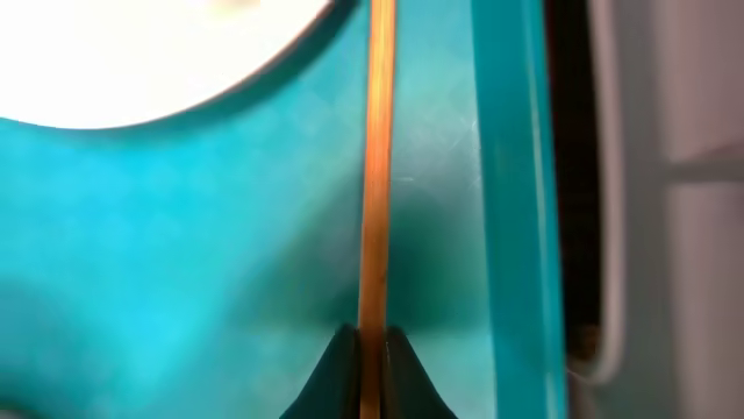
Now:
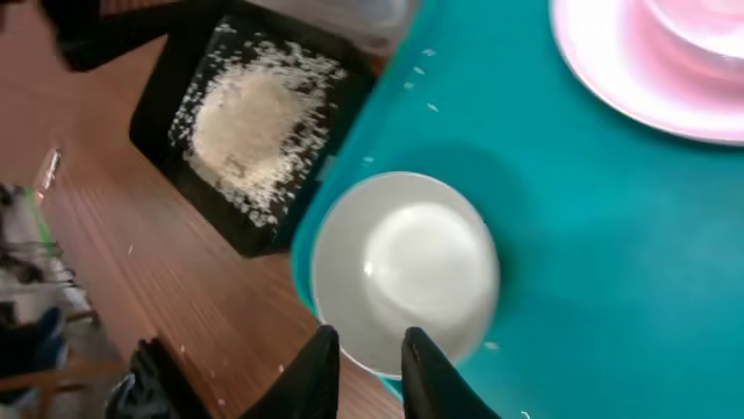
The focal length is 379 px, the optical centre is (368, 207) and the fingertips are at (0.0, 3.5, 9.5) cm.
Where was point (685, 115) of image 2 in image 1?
[124, 85]
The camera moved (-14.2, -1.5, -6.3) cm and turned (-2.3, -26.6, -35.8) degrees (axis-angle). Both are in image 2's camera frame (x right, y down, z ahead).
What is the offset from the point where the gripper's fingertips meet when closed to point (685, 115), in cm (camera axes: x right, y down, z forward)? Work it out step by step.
Same point in image 1: (124, 85)
Lens distortion: small
With the camera's turn undone = (124, 85) rotated by (2.3, 26.6, 35.8) degrees = (420, 25)
Disparity in x = 420 − 685 = -265 px
Pixels from centre = 420 − 368 = 52 px
Depth = (focal length × move right − pixels from centre × move ahead) / disparity = (379 × (-14.2) − 52 × (-6.3)) / (-265) = (-5381.8 − (-327.6)) / (-265) = -5054.2 / (-265) = 19.1 cm
Right of the camera ≈ 16.2 cm
Down from the camera ≈ -4.7 cm
Offset = (right, down, depth) − fingertips = (16.2, -4.7, 19.1) − (0.0, 3.5, 9.5) = (16.2, -8.2, 9.6) cm
Would closing now pinch that exact spot? no
